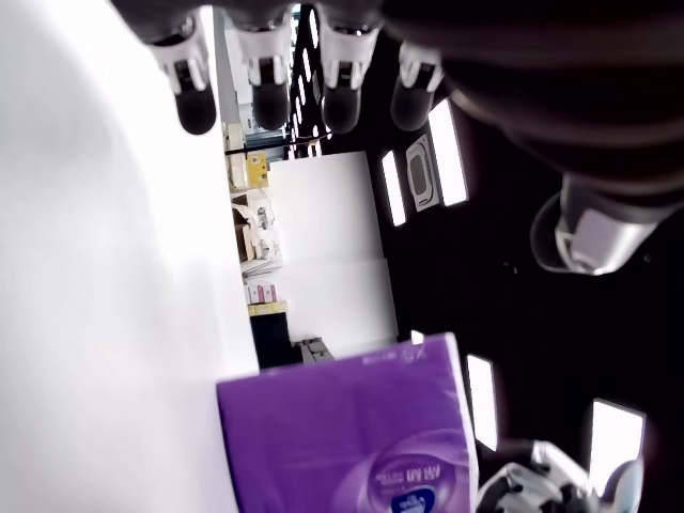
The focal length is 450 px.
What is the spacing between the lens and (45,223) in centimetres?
7.2

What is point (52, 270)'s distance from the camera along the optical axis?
7.4 centimetres

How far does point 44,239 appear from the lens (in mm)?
71

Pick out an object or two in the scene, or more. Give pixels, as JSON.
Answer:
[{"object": "purple tissue pack", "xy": [353, 439]}]

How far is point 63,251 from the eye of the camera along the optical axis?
8.0cm
